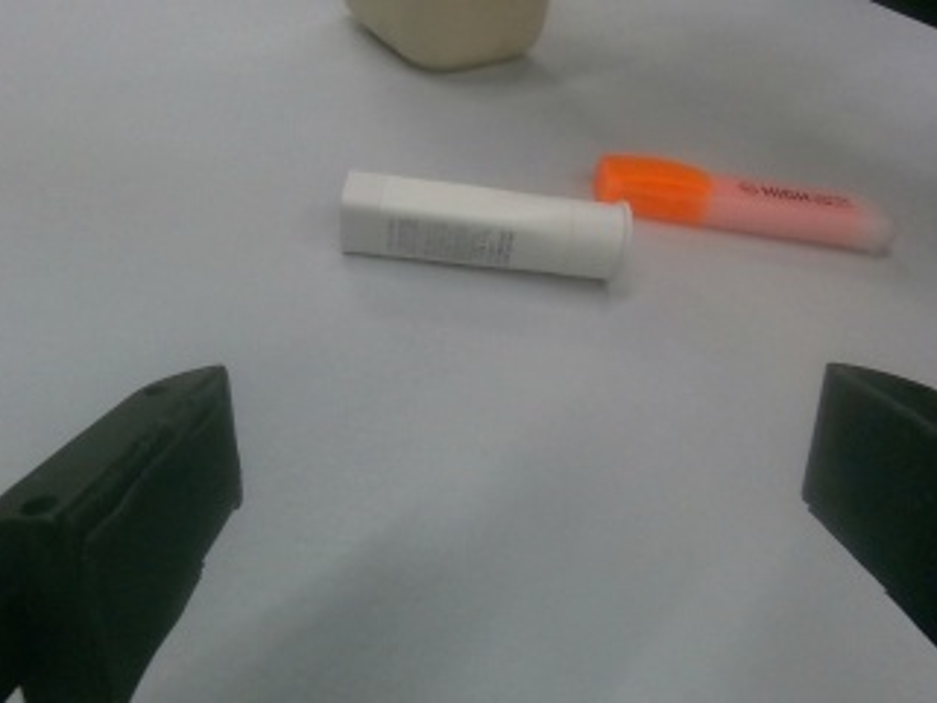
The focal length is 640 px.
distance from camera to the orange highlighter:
23.7 cm.
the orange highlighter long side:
12.0 cm.
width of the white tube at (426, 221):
2.2 cm.
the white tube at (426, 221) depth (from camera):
19.2 cm.
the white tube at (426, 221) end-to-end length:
8.6 cm.
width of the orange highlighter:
1.9 cm.
